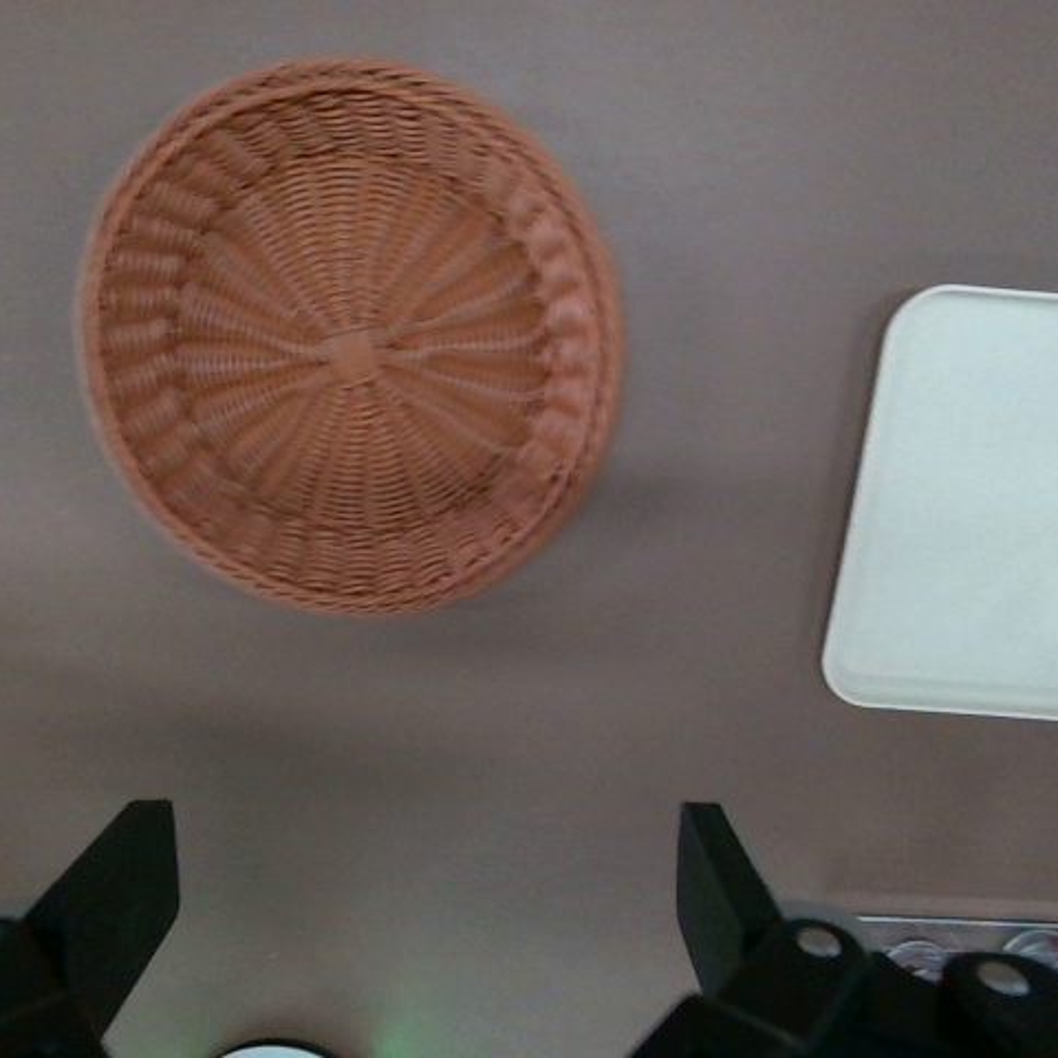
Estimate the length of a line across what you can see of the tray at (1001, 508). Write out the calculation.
Physical size ≈ 27.2 cm
Opposite edges: (1007, 718), (1038, 293)
Size in the image = √((1038 − 1007)² + (718 − 293)²) = 426 px
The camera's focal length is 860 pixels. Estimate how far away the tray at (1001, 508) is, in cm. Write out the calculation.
Distance from the camera = focal length × physical size ÷ size in the image = 860 × 27.2 ÷ 426 = 54.9 cm
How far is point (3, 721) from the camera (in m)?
0.58
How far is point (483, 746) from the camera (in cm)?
58.2
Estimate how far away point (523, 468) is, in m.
0.50
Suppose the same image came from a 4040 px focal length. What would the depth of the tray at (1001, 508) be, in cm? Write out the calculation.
Distance from the camera = focal length × physical size ÷ size in the image = 4040 × 27.2 ÷ 426 = 258.0 cm
